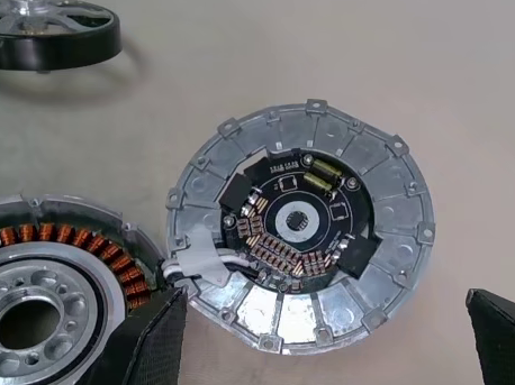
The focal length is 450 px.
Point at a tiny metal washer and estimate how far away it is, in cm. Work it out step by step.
Location: (331, 216)
Endpoints: (197, 153), (407, 298)
Size in pixels = √((407 − 197)² + (298 − 153)²) = 255 px
Real size ≈ 9.0 cm
Depth = focal length × real size ÷ size in pixels = 450 × 9.0 ÷ 255 = 15.9 cm
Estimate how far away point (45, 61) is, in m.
0.20
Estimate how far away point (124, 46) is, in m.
0.27
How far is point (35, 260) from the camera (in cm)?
14.6
